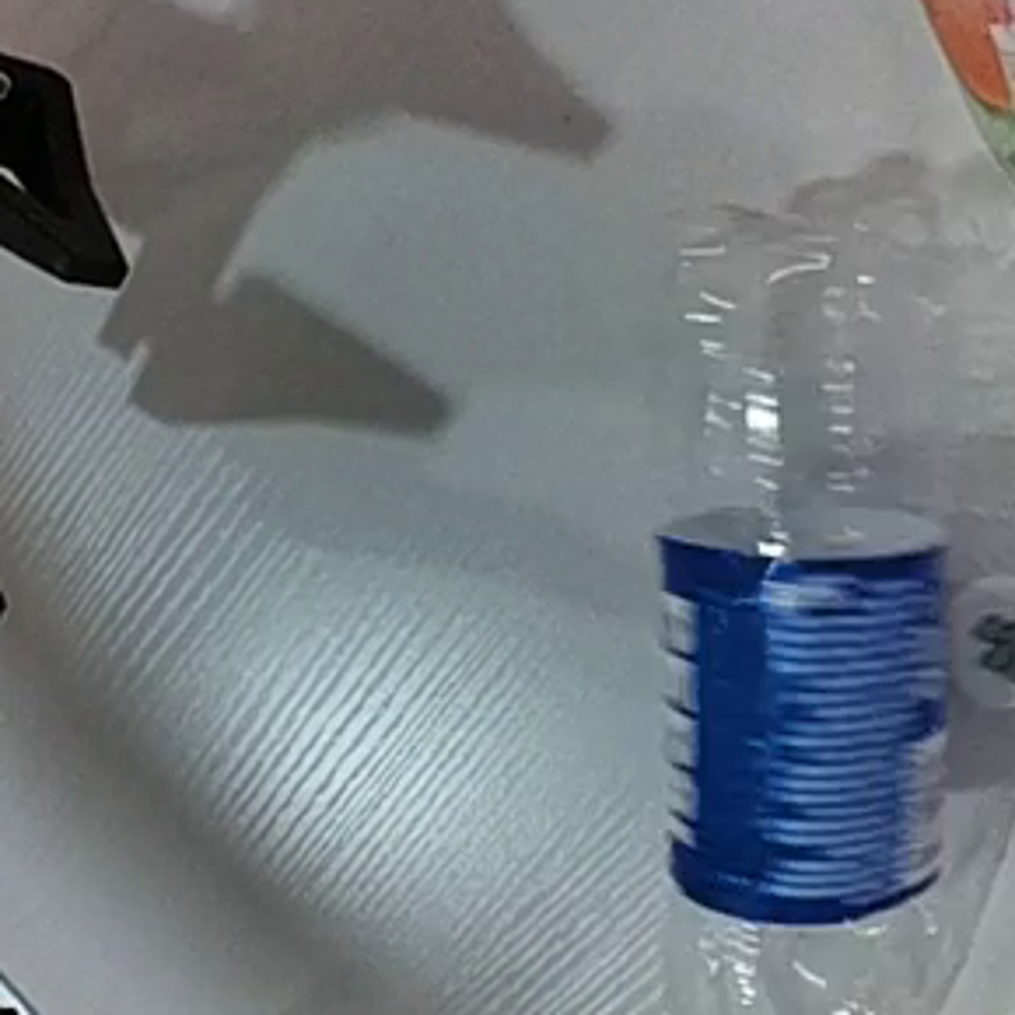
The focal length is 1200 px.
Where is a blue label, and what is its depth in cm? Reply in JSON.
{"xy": [803, 663], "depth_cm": 22.1}
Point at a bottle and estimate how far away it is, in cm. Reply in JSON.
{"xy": [803, 551], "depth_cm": 22.3}
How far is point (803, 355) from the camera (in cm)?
28.2
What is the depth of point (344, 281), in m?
0.317
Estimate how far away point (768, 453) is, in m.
0.285
